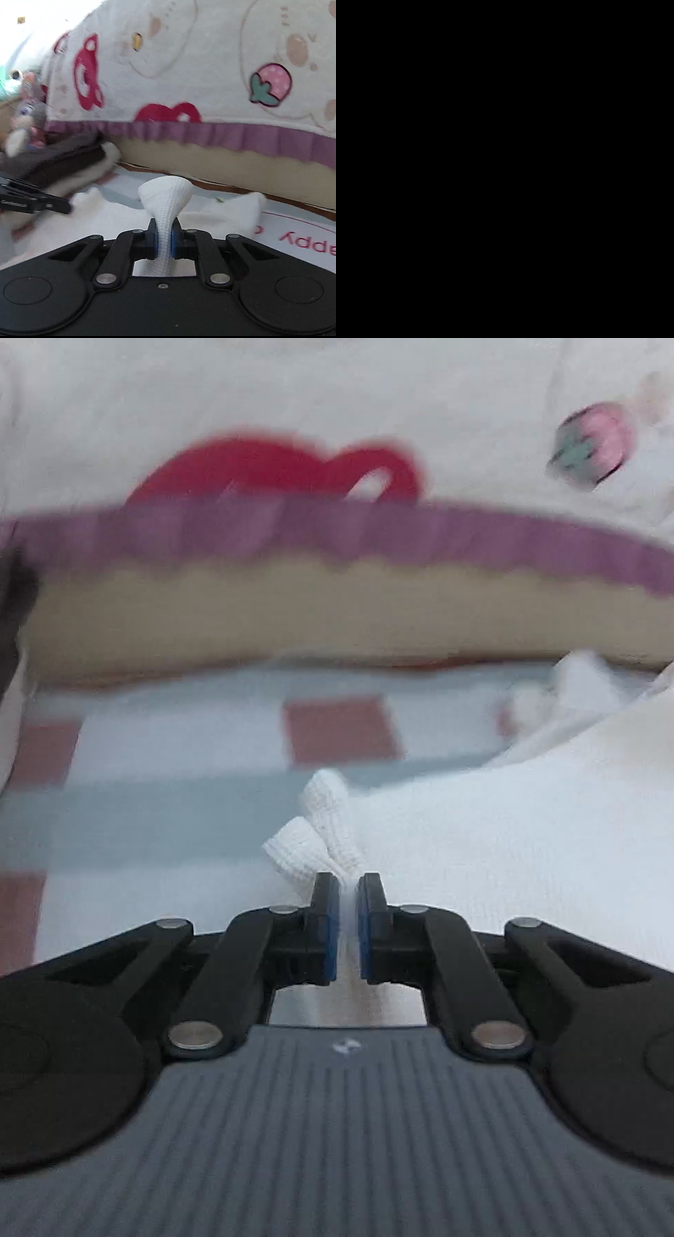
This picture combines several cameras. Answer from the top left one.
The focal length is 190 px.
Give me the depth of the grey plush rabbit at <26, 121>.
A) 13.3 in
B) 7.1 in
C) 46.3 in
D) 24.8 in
D
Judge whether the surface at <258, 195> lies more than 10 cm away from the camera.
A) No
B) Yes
B
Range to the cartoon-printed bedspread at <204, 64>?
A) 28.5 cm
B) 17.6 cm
A
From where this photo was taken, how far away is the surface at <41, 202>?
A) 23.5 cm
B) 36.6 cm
A
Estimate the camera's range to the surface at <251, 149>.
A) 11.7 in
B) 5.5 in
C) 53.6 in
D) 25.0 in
A
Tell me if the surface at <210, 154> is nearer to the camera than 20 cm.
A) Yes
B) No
B
